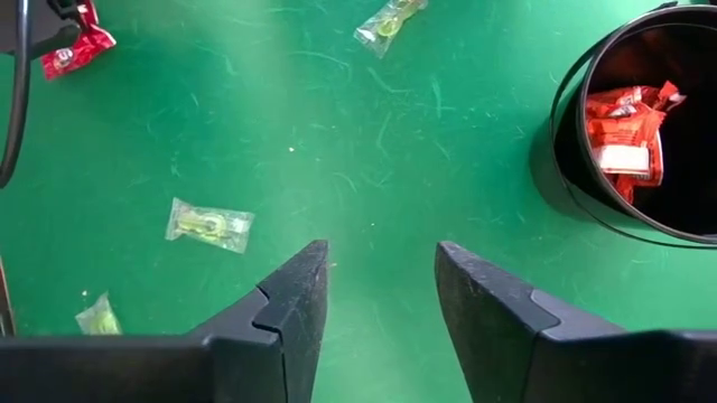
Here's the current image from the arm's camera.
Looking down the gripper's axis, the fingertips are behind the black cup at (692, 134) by 18.8 cm.
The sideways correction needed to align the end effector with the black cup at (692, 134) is 25.4 cm to the right.
